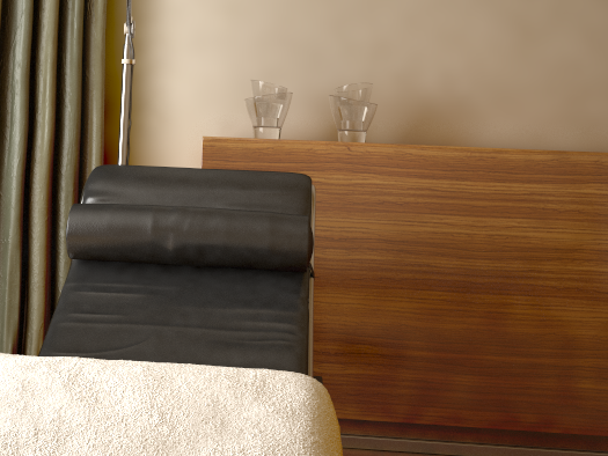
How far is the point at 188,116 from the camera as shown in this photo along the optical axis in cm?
352

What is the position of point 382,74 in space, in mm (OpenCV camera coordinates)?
(271, -526, 3519)

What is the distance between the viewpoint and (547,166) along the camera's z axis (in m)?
3.10

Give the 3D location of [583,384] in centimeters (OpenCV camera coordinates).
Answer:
(79, 44, 313)

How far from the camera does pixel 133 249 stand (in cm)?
234

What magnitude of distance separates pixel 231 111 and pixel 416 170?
758 mm

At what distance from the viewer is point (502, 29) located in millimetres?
3513

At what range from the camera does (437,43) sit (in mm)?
3515

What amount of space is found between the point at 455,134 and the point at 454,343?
0.77m

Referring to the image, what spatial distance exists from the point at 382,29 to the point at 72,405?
2427 millimetres

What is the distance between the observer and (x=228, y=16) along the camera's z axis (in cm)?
350

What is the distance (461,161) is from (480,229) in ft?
0.68

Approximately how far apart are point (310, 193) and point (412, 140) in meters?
1.07

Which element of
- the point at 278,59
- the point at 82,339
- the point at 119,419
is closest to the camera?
the point at 119,419

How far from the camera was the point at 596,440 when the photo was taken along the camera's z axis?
3167 millimetres

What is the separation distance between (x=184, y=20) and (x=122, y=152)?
0.87 metres

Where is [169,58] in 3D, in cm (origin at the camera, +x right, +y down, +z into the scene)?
(-47, -59, 351)

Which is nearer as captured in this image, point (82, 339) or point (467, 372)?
point (82, 339)

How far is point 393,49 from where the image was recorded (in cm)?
352

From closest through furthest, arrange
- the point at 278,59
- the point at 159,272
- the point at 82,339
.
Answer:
1. the point at 82,339
2. the point at 159,272
3. the point at 278,59

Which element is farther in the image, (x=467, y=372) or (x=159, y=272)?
(x=467, y=372)

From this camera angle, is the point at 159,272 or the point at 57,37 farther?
the point at 57,37

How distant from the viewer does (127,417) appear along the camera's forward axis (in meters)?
1.32
